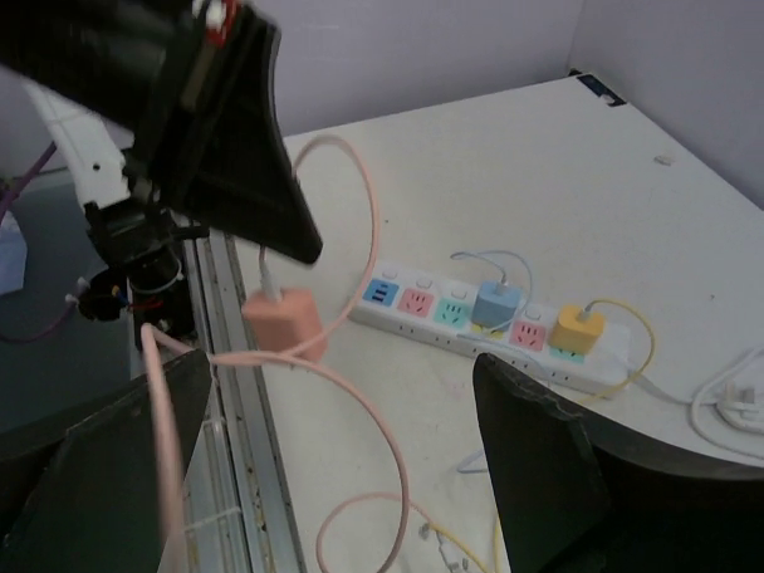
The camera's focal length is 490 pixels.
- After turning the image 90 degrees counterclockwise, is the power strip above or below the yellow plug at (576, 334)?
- below
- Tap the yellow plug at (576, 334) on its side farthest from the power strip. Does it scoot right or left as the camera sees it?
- left
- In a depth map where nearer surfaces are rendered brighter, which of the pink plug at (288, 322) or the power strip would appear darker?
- the power strip
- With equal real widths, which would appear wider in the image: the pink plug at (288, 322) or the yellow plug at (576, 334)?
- the pink plug
